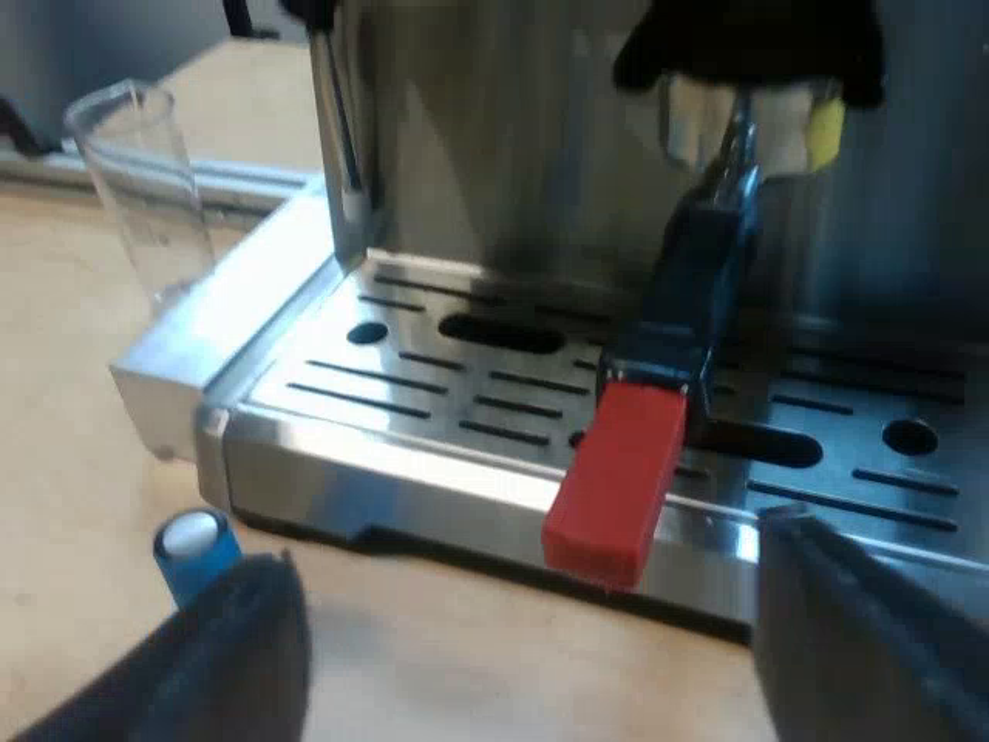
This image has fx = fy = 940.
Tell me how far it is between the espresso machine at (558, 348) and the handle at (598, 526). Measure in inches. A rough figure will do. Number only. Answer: 8
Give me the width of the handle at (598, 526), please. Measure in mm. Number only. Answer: 21
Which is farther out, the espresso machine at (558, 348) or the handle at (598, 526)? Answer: espresso machine
